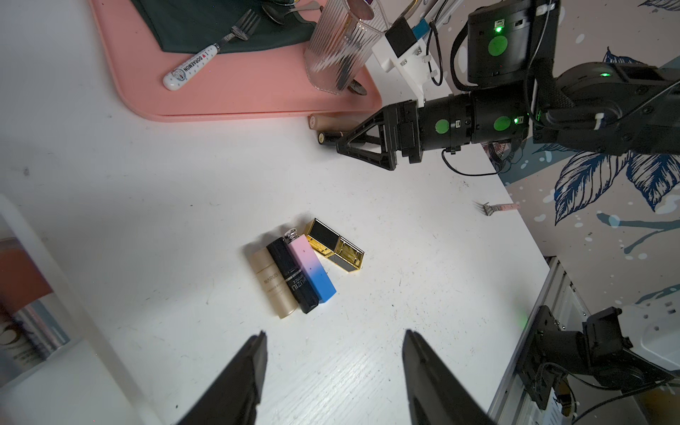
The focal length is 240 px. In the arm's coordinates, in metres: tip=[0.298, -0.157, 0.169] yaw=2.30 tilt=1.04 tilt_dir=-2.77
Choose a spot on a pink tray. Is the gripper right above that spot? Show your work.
Pink tray: at (253, 84)
Where the gripper would land: (247, 340)
Offset right in the image: about -0.040 m, after correcting for the viewing angle (in raw pixels, the point is right of the landing spot)
Offset up in the image: about 0.282 m
Image right, in the arm's axes = (cos(yaw), sin(yaw)) = (cos(2.30), sin(2.30)) = (-0.666, 0.746)
Image up, in the arm's axes = (-sin(yaw), cos(yaw)) = (-0.746, -0.666)
Move = offset right * image right + offset up * image up = -0.040 * (-0.666, 0.746) + 0.282 * (-0.746, -0.666) = (-0.184, -0.218) m
Target = tip + move = (0.298, -0.157) + (-0.184, -0.218) = (0.114, -0.375) m
Distance to move = sqrt((-0.184)^2 + (-0.218)^2) = 0.285 m
Lined up (within 0.02 m)? 0.285 >= 0.02, so no
